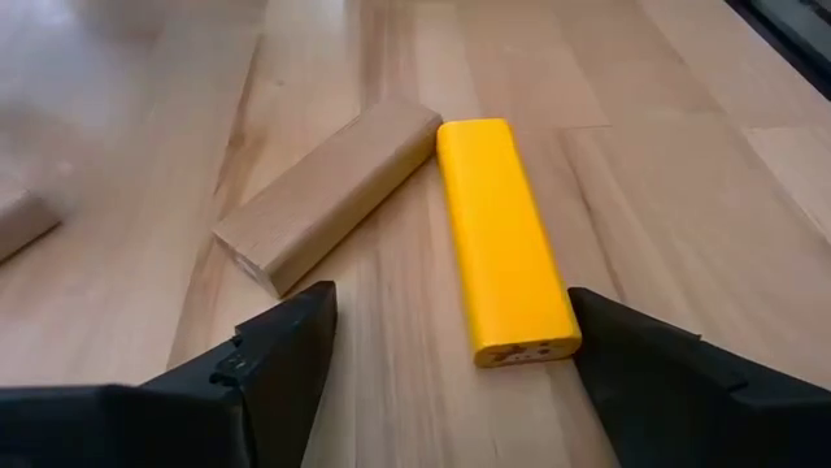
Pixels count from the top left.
axial distance tip to the tan block at pixel <327, 195> = 1.6 centimeters.
the tan block at pixel <327, 195> horizontal side vs hand = Left.
the yellow block at pixel <503, 237> lateral offset from jaws = 1.1 centimeters to the right.
Tool tip up/down in camera frame to the yellow block at pixel <503, 237> = Up.
